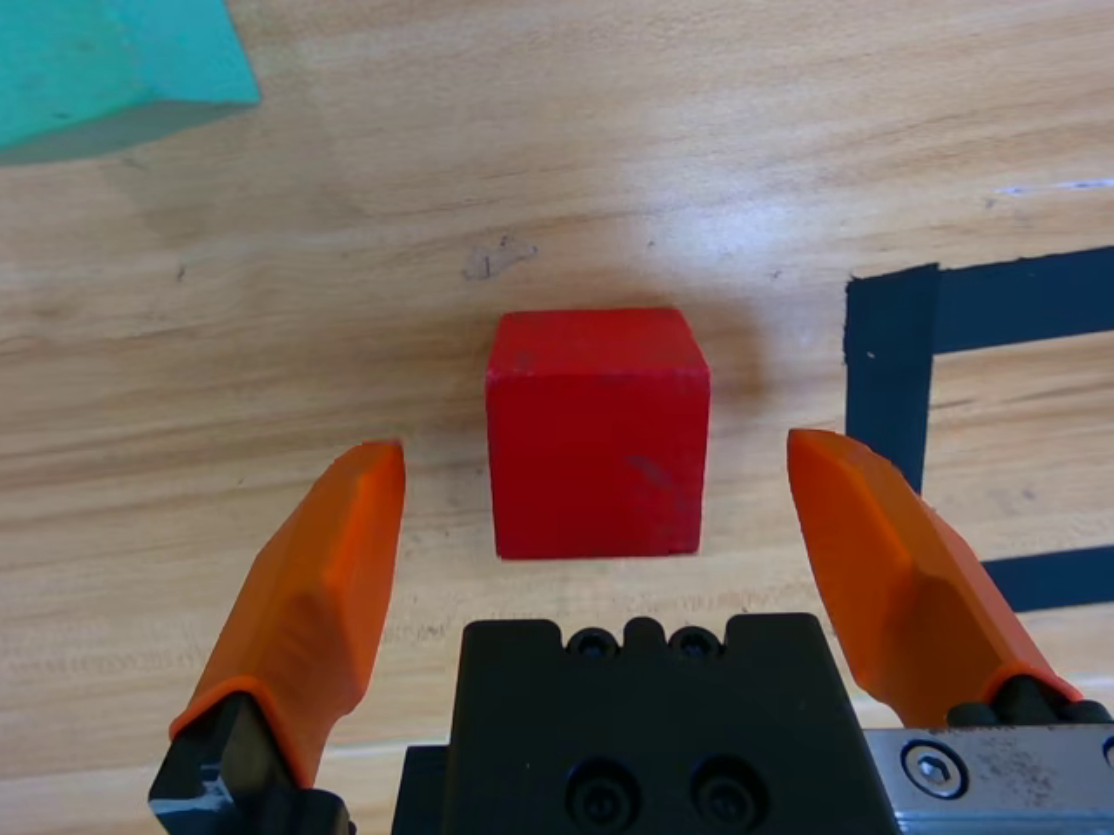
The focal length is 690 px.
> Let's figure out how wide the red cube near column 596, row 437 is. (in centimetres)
about 3.9 cm
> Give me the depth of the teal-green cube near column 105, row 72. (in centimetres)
about 9.9 cm
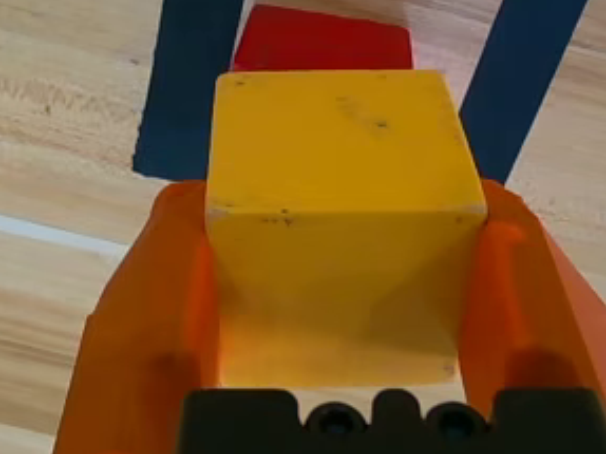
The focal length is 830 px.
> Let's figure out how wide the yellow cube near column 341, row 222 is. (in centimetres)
about 3.9 cm
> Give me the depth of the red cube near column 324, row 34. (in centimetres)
about 19.9 cm
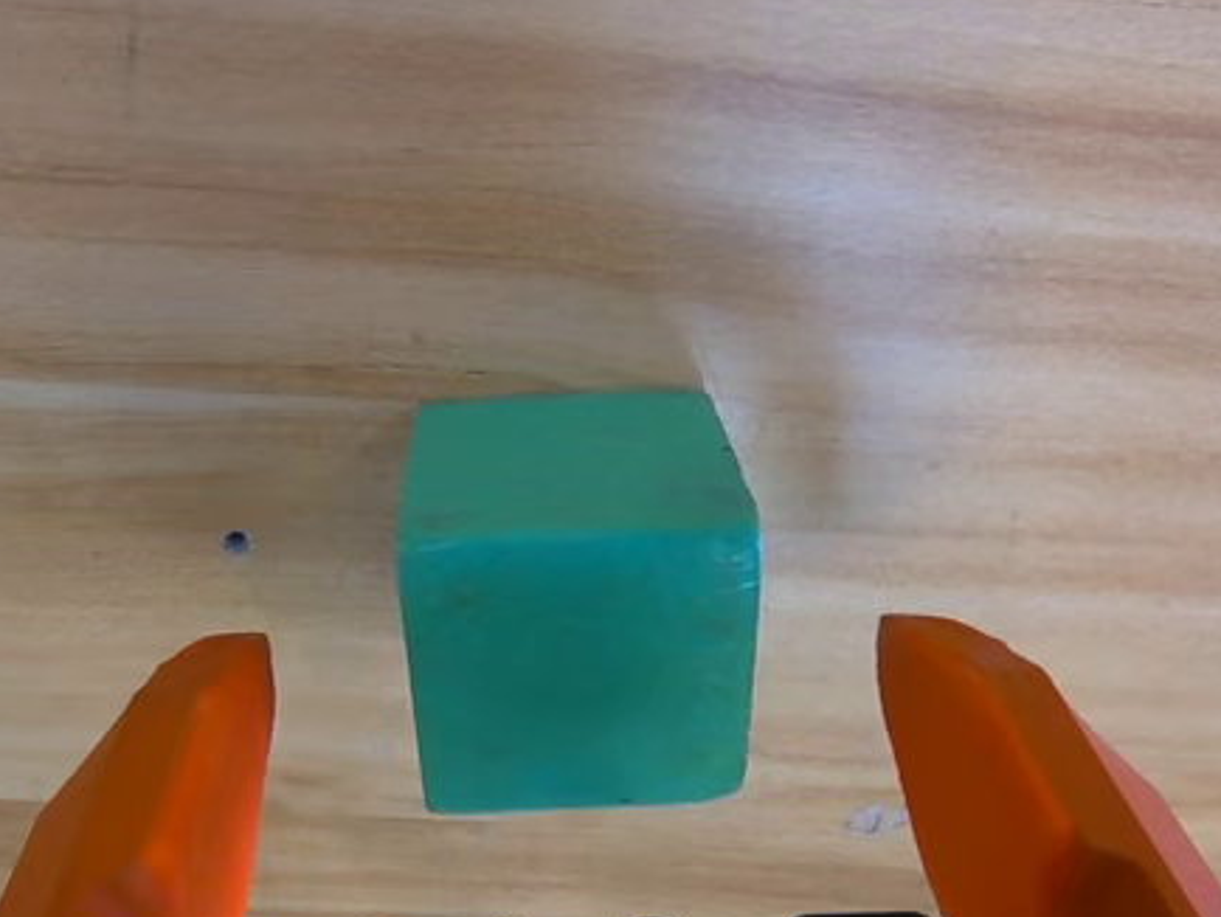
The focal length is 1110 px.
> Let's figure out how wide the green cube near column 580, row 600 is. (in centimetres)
about 4.0 cm
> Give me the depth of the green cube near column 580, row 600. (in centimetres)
about 12.3 cm
